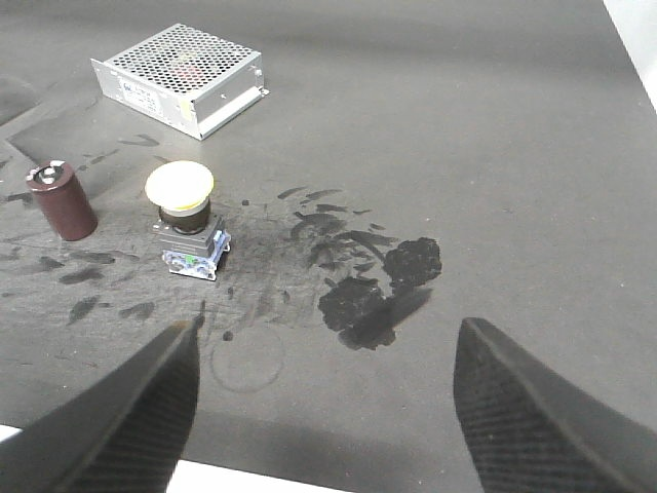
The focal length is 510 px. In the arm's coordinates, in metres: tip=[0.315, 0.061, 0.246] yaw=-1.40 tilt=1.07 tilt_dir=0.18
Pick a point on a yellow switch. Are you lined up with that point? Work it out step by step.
Yellow switch: pixel (183, 211)
Spot straight below the gripper: below the image
Gap right in the image ≈ -0.083 m
Gap up in the image ≈ 0.145 m
Image right, in the arm's axes = (cos(yaw), sin(yaw)) = (cos(-1.40), sin(-1.40)) = (0.170, -0.985)
Image up, in the arm's axes = (-sin(yaw), cos(yaw)) = (0.985, 0.170)
Move = gap right × image right + gap up × image up = -0.083 × (0.170, -0.985) + 0.145 × (0.985, 0.170) = (0.129, 0.106) m
Target = tip + move = (0.315, 0.061) + (0.129, 0.106) = (0.444, 0.167) m
Distance to move = √(0.129² + 0.106²) = 0.167 m
Lined up (within 0.02 m)? 0.167 ≥ 0.02, so no
